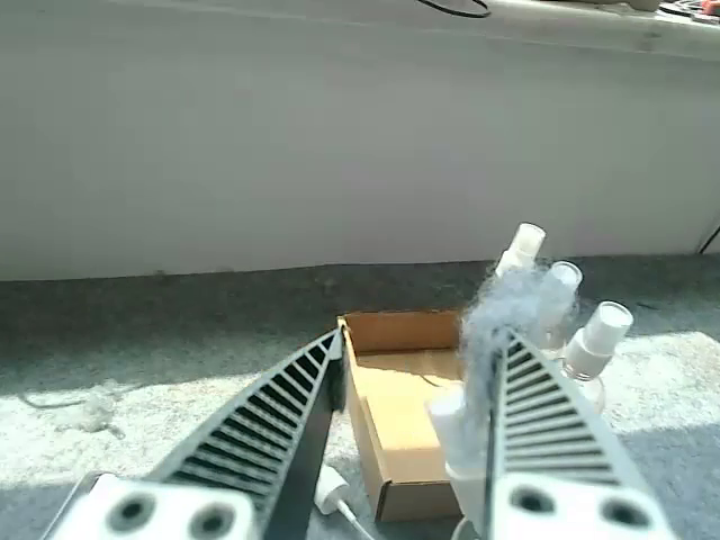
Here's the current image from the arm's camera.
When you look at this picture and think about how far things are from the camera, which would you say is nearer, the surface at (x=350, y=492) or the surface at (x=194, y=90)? The surface at (x=350, y=492).
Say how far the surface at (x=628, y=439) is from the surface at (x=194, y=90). About 44 centimeters.
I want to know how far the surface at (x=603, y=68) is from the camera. About 48 centimeters.
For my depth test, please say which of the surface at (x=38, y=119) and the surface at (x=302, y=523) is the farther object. The surface at (x=38, y=119).
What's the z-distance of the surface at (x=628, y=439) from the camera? About 39 centimeters.
